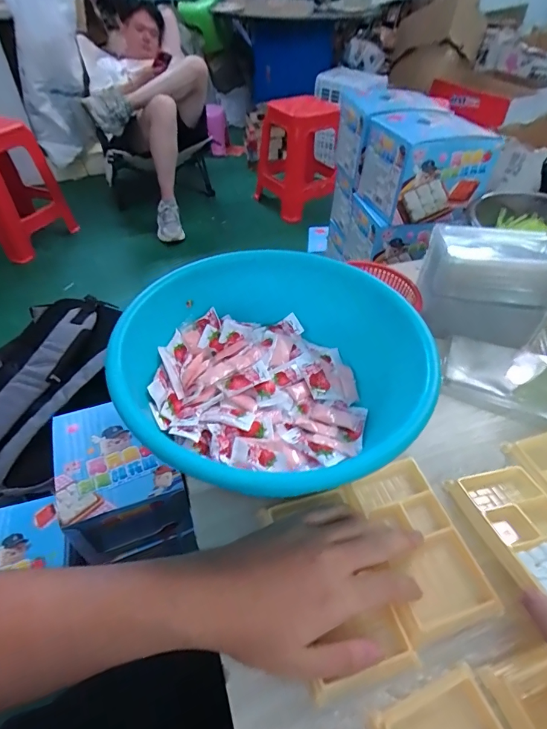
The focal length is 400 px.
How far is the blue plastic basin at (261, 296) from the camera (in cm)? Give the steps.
Edge pixels: (105, 373), (440, 373)
Physical size ≈ 32.6 cm
Size in pixels = 440 − 105 = 335 px
Distance from the camera = focal length × physical size ÷ size in pixels = 400 × 32.6 ÷ 335 = 38.9 cm
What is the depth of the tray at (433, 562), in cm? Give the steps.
Edge pixels: (385, 467), (459, 631)
Physical size ≈ 15.2 cm
Size in pixels = √((459 − 385)² + (631 − 467)²) = 180 px
Distance from the camera = focal length × physical size ÷ size in pixels = 400 × 15.2 ÷ 180 = 33.8 cm
